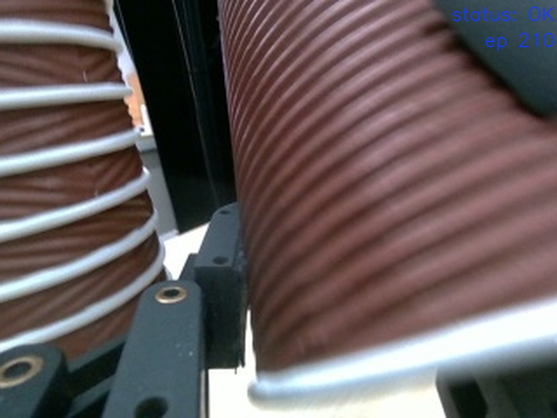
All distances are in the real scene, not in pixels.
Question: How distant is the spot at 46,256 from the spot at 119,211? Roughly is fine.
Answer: 1 in.

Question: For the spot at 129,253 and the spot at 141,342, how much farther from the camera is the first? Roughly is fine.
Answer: 2 in.

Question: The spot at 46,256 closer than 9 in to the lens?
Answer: Yes.

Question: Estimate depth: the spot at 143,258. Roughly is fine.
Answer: 5 in.

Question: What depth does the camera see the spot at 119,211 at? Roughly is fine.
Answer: 4 in.

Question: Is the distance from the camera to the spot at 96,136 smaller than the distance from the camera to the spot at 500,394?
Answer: No.

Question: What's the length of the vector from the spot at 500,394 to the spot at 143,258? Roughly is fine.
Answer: 4 in.

